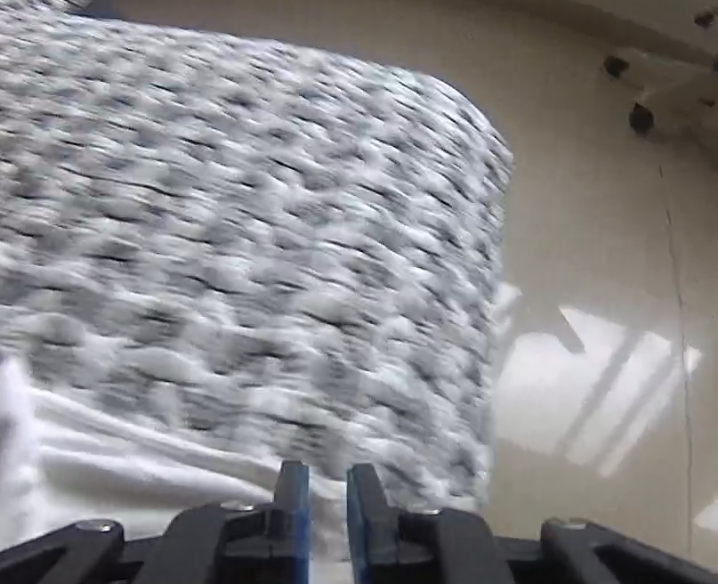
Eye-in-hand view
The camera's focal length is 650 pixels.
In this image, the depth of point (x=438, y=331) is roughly 11.2 inches.
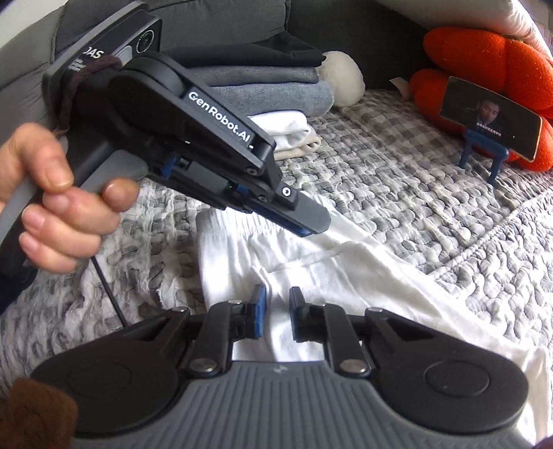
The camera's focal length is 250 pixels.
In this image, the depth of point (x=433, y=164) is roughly 11.7 inches.
